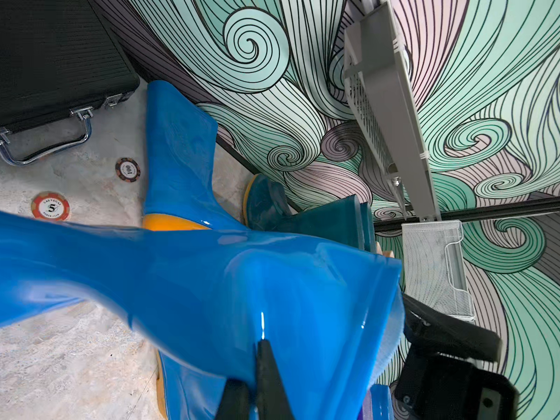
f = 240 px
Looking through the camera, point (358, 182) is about 768 mm away.
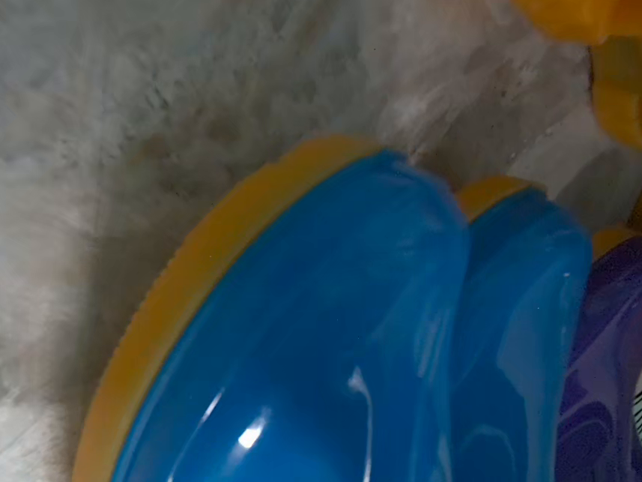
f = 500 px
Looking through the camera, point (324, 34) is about 118 mm away.
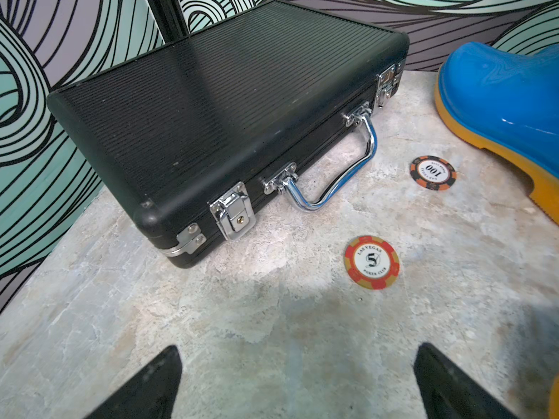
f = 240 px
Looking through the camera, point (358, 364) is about 142 mm away.
